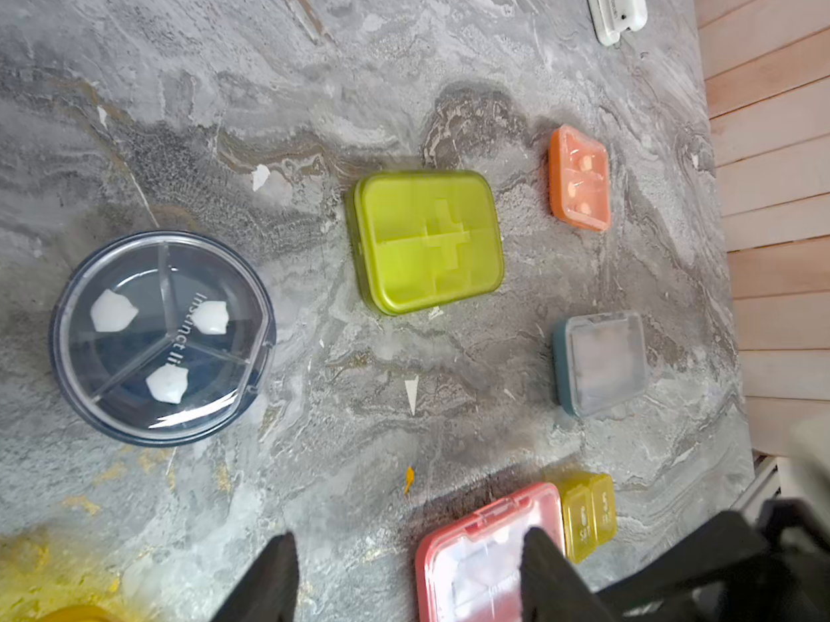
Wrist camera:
Forward distance along the gripper's axis, fingertips to the orange box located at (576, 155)?

~28.9 centimetres

how much left or right till im lined up with the orange box

12.9 centimetres to the right

